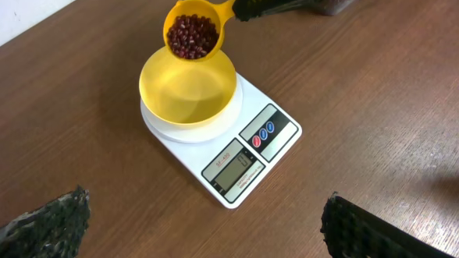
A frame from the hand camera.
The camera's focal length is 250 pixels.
Where along the depth axis is the white scale near x=230, y=150, counting from the camera?
1: 215 mm 2: 338 mm
2
In the approach direction, what's the distance between the fingertips and the yellow scoop near x=192, y=5?
1: 214 mm 2: 51 mm 3: 104 mm
1
Figure out whether the red button near x=257, y=141 lies left or right of the hand.
1: right 2: left
1
In the photo, does the yellow scoop near x=192, y=5 appear to the left of the hand?
1: No 2: Yes
2
How far away does the red button near x=257, y=141 sit from the point where this was shot?
1: 344 mm 2: 166 mm
1
